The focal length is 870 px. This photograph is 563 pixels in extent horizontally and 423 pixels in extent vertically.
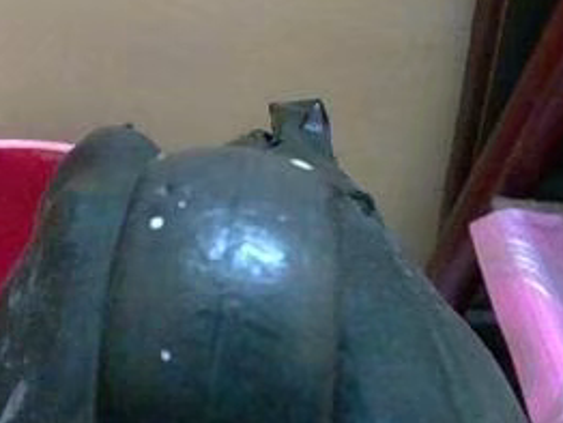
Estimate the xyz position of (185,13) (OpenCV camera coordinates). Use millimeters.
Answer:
(-79, -164, 712)

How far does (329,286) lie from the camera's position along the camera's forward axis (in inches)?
2.52

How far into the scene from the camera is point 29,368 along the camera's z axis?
6.3cm

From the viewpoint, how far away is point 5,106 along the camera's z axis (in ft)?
2.537

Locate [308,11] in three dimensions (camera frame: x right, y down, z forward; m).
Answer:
(0.022, -0.165, 0.721)

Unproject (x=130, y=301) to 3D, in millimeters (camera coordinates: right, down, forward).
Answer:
(-10, 6, 60)

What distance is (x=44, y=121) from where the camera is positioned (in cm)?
79.1

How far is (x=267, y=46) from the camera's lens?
74.4 centimetres

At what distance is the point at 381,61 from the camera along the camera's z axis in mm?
768

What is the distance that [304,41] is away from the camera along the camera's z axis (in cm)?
74.4

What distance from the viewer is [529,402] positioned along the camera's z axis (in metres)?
0.602

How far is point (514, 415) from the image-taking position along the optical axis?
2.83 inches
